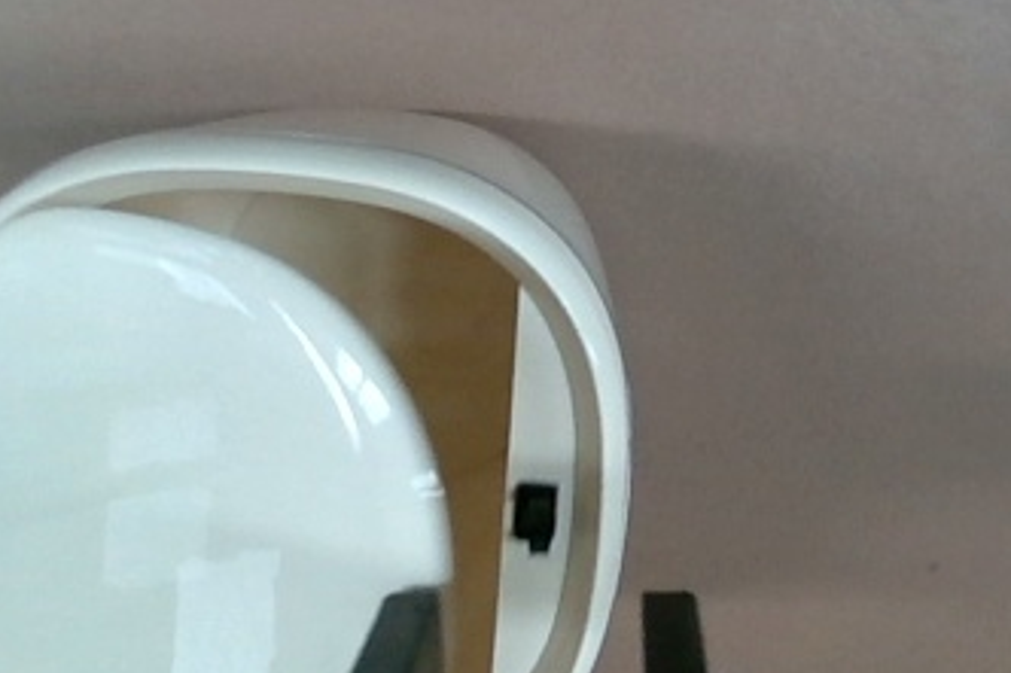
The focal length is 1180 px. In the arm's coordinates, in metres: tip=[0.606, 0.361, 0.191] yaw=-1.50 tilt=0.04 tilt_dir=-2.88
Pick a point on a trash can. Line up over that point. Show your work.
Trash can: at (263, 482)
Going straight down, the gripper lands at: (568, 456)
Offset right in the image: about -0.054 m
Offset up in the image: about -0.002 m
Image right, in the arm's axes = (cos(yaw), sin(yaw)) = (cos(-1.50), sin(-1.50)) = (0.071, -0.997)
Image up, in the arm's axes = (-sin(yaw), cos(yaw)) = (0.997, 0.071)
Move = offset right * image right + offset up * image up = -0.054 * (0.071, -0.997) + (-0.002) * (0.997, 0.071) = (-0.006, 0.054) m
New position = tip + move = (0.606, 0.361) + (-0.006, 0.054) = (0.600, 0.415) m
Length of the move = sqrt((-0.006)^2 + 0.054^2) = 0.054 m
Lined up to begin with (within 0.02 m)? 0.054 >= 0.02, so no
